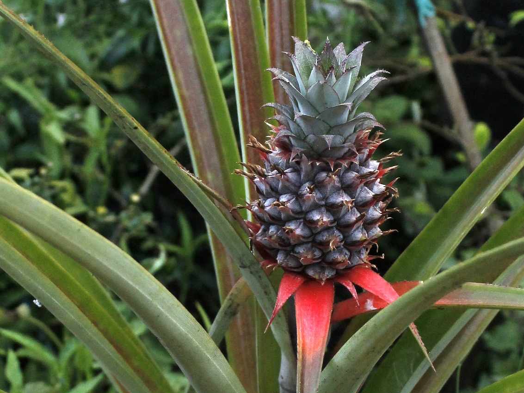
**How wide should I open the fingers to get around the pineapple crown near (324,102), in centimeters?**
8.1

**How wide should I open the fingers to get around the pineapple near (321,168), in centimeters?**
9.8

**Give me the longest visible dimension of the pineapple near (321,168). Measure in centimeters.**
16.4

